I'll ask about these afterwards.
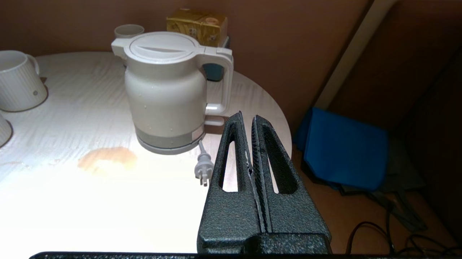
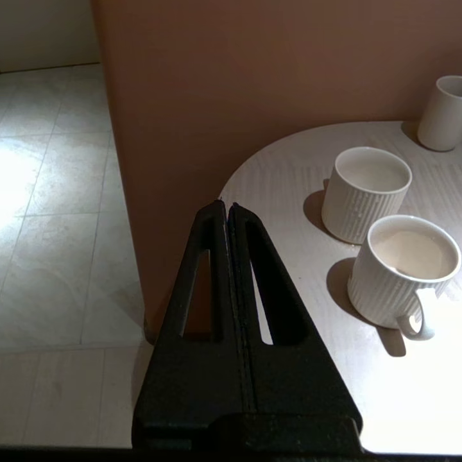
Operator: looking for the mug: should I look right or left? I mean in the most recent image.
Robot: right
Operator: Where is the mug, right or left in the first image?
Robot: left
